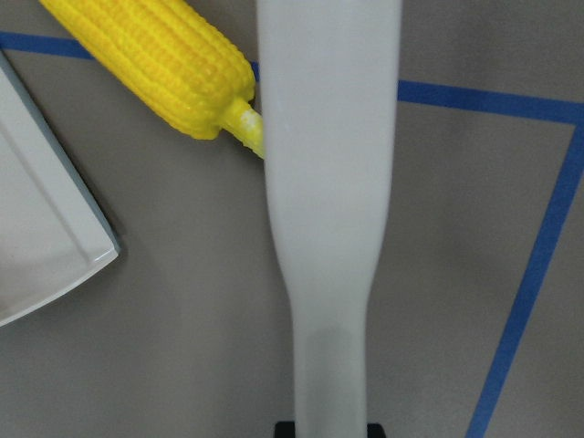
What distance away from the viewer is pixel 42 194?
0.932 ft

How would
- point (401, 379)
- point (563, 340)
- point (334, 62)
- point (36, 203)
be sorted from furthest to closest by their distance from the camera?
1. point (36, 203)
2. point (401, 379)
3. point (563, 340)
4. point (334, 62)

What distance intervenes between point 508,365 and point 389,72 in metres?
0.21

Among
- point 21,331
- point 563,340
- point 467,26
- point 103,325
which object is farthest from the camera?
point 21,331

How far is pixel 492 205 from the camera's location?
0.715 feet

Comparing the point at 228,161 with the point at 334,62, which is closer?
the point at 334,62

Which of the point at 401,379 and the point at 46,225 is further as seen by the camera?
the point at 46,225

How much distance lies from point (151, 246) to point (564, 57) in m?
0.25

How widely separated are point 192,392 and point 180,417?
0.092 feet

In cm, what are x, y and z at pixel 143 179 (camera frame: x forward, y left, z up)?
(26.4, 9.3, 2.4)

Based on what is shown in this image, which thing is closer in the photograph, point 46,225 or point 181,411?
point 46,225

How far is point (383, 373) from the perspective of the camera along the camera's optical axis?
0.27 m

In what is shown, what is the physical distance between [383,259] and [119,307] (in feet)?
0.62

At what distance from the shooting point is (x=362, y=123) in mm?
111

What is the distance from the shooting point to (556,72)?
0.632 feet

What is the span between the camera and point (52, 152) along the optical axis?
26.8cm

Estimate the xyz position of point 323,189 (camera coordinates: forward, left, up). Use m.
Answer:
(0.114, -0.008, 0.008)

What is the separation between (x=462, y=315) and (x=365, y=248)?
151mm

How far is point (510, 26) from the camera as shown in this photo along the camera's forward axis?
19.1cm

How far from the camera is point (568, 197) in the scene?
0.21 meters

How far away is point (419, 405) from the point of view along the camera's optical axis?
0.874 ft

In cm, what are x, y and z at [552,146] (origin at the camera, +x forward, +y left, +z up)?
(20.3, -12.5, 3.4)

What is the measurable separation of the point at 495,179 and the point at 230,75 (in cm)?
14.0
